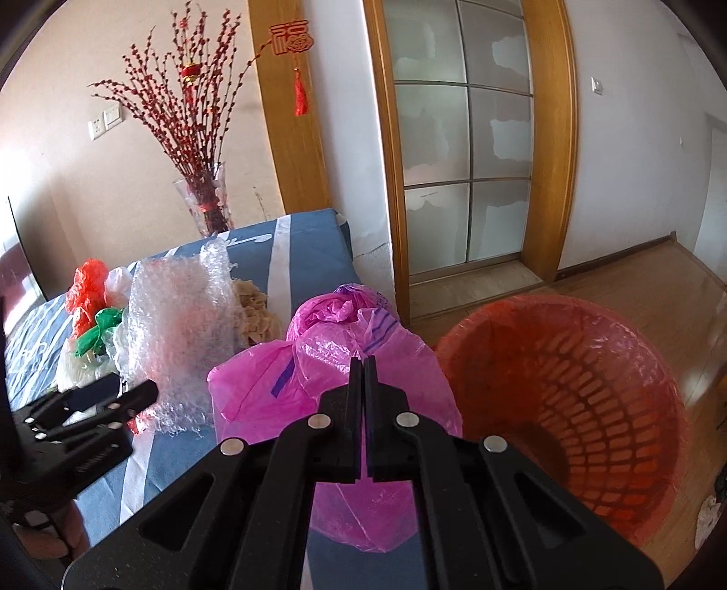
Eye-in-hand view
- range to the magenta bag @ column 336, row 376: 5.0 in.
- the spot at column 146, row 245 observed depth: 32.6 in.
- the spot at column 495, row 356 depth estimate: 10.9 in.
- real distance the magenta bag @ column 336, row 376 to the spot at column 495, row 356: 8.6 in.
- depth reading for the spot at column 357, row 435: 2.9 in.
